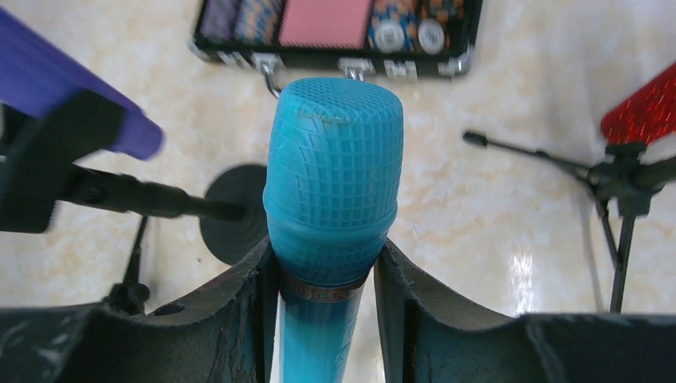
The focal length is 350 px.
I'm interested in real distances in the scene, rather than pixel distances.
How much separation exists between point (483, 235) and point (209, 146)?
30.6cm

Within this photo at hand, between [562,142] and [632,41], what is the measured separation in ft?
0.34

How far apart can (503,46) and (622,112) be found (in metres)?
0.12

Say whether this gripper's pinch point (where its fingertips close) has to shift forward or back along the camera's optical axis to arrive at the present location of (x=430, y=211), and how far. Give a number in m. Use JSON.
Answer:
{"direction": "forward", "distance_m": 0.167}

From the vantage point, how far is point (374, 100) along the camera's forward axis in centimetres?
9.3

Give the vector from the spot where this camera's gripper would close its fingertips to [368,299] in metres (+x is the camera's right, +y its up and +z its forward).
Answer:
(0.032, -0.078, 0.172)

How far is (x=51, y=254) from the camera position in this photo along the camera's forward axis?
44.2 centimetres

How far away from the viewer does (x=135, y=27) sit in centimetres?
46.0

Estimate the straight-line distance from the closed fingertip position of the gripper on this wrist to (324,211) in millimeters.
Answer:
55

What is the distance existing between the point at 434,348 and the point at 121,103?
0.621 ft

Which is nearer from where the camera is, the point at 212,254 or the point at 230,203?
the point at 230,203

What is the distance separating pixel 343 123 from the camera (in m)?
0.09

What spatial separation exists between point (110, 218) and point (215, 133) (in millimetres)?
174

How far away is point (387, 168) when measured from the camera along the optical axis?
3.83 inches

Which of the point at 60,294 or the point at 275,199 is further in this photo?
the point at 60,294

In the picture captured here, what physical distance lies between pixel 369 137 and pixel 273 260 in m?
0.06

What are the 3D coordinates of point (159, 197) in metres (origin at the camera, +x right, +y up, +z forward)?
(-0.123, -0.003, 0.236)

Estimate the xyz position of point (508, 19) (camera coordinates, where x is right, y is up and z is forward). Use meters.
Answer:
(0.160, 0.164, 0.322)

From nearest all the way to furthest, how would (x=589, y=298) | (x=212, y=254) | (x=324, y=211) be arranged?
(x=324, y=211) < (x=589, y=298) < (x=212, y=254)

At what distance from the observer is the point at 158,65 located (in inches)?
17.23

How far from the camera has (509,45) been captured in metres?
0.32

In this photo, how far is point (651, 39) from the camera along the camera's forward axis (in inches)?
11.26

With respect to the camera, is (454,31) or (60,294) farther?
(60,294)

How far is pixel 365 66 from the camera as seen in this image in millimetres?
317

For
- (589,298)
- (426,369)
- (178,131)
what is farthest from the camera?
(178,131)

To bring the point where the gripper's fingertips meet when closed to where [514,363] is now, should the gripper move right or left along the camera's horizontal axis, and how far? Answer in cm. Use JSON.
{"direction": "right", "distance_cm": 2.5}

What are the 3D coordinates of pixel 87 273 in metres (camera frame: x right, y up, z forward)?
(-0.310, -0.098, 0.421)
